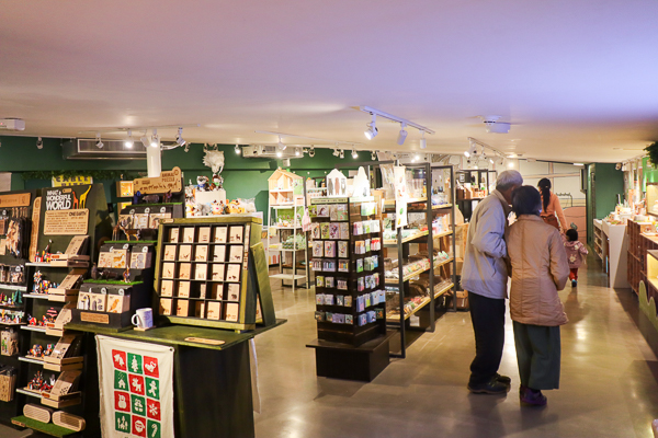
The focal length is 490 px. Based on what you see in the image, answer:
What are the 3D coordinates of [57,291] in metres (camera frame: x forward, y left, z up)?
(3.99, 2.19, -0.59)

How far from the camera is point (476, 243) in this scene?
13.6 feet

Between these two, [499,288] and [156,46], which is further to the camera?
[499,288]

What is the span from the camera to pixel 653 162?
781 centimetres

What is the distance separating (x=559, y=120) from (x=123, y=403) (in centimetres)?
554

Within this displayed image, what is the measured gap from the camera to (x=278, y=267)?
12.6m

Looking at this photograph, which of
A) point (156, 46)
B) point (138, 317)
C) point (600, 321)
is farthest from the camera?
point (600, 321)

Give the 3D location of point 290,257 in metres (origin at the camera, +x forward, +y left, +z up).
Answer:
(10.67, 0.84, -0.84)

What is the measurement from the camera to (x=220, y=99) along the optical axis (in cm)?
465

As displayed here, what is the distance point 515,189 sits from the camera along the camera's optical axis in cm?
411

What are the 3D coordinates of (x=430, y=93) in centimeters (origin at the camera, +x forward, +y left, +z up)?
(439, -90, 112)

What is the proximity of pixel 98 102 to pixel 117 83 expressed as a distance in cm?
95

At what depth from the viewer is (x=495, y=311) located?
4.24 m

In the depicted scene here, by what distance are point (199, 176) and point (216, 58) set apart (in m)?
7.88

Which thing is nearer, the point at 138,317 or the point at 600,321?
the point at 138,317

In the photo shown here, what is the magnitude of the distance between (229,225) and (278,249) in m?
6.51

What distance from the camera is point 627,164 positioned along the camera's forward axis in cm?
1277

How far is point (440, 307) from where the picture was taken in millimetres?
7688

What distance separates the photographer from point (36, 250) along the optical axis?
4.37m

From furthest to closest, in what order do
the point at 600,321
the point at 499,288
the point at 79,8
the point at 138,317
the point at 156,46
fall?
the point at 600,321
the point at 499,288
the point at 138,317
the point at 156,46
the point at 79,8

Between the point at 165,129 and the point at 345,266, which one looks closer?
the point at 345,266

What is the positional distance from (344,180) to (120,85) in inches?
89.5

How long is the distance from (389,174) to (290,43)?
3067mm
